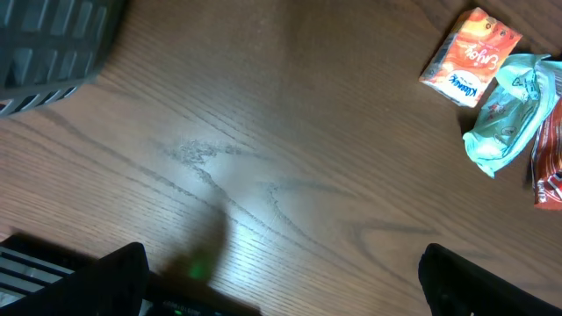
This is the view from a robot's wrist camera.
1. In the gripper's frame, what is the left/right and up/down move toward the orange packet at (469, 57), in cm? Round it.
right: 17 centimetres, up: 4 centimetres
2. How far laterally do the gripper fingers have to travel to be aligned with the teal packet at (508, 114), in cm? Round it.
right: 22 centimetres
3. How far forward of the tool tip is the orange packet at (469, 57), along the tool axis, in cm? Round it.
around 20 centimetres
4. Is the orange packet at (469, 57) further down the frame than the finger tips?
no
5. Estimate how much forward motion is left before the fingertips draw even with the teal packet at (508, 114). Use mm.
around 195 millimetres
